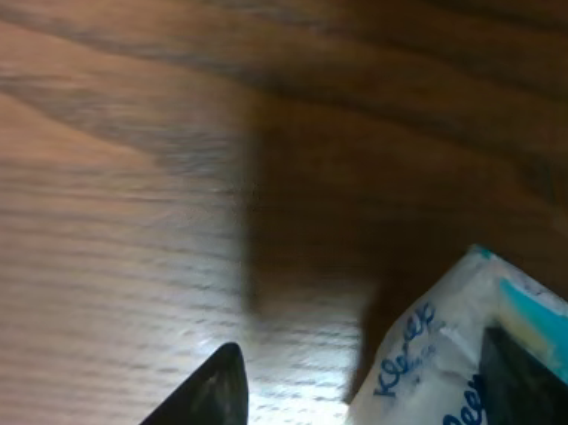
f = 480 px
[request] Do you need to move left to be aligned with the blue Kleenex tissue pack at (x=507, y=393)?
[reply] No.
